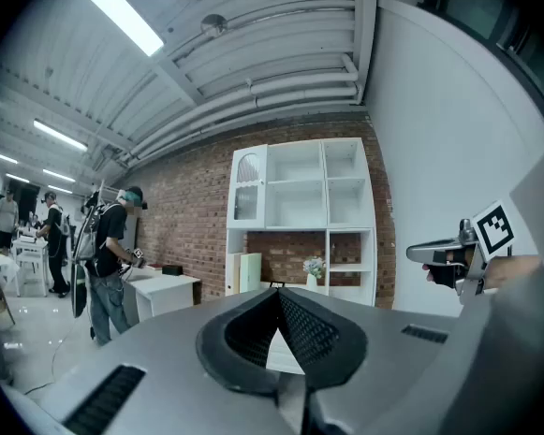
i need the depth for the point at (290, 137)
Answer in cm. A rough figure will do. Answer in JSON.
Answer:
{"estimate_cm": 136}
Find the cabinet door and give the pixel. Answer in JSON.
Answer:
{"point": [246, 194]}
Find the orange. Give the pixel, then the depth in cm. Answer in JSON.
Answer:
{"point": null, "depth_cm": null}
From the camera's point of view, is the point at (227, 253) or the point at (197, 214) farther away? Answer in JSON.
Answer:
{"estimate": "point at (197, 214)"}
